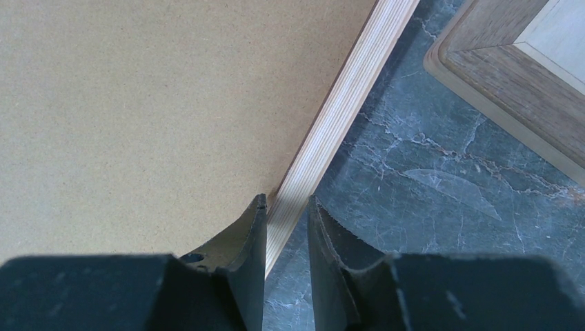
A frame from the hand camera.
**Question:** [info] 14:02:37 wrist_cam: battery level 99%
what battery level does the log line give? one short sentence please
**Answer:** the log gives a battery level of 99%.

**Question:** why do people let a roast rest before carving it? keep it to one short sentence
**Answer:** resting helps the meat hold on to its juices when it's cut.

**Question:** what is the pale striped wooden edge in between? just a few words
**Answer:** the gripper's fingers

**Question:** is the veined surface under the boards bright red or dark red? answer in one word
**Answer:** blue

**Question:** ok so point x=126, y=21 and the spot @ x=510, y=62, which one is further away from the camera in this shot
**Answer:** It's point x=126, y=21.

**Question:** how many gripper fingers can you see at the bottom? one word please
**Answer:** two

